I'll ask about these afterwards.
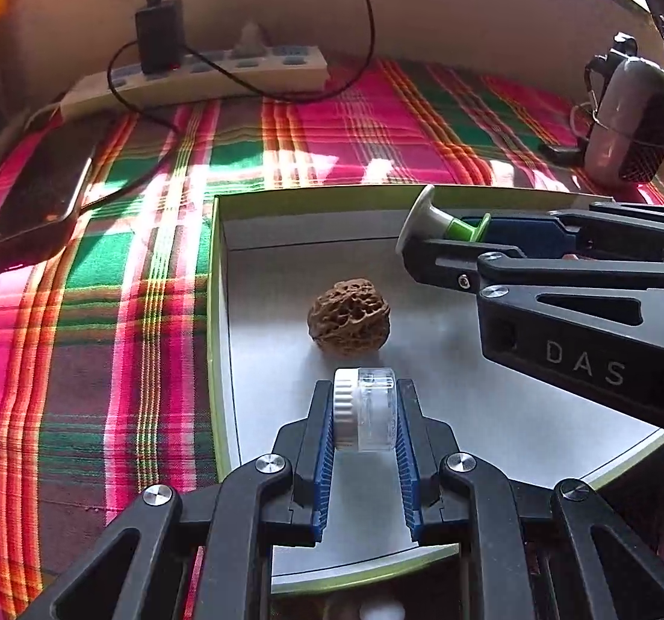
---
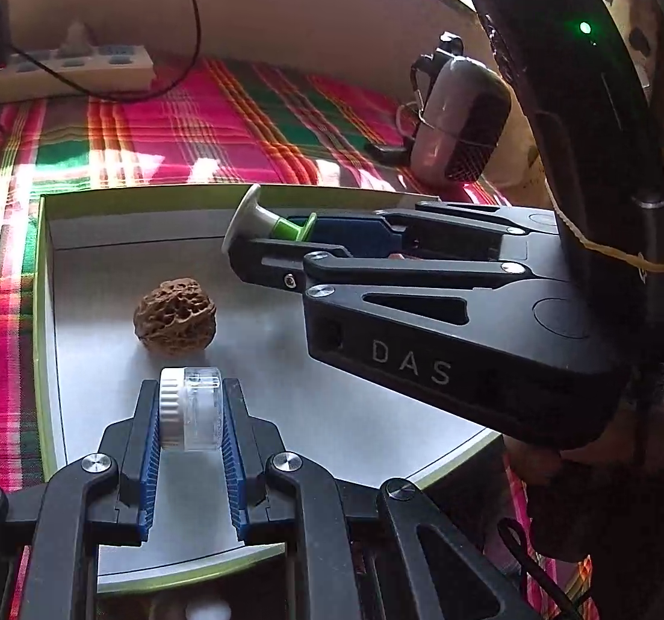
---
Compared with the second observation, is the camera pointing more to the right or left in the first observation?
Left
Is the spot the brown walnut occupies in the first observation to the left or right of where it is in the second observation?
Right
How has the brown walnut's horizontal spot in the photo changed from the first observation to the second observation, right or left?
Left
